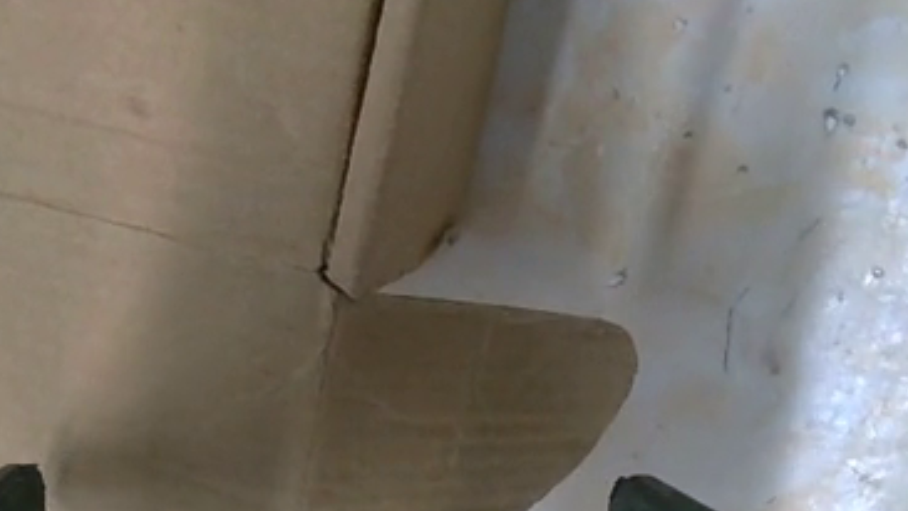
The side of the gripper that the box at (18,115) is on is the left.
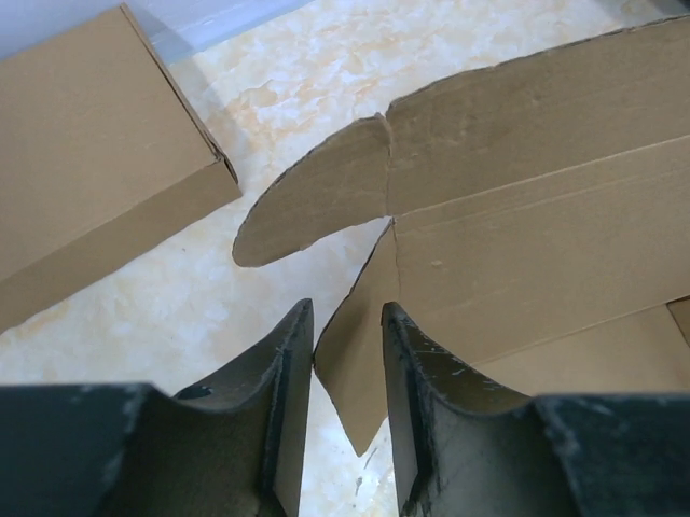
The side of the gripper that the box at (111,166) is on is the left.
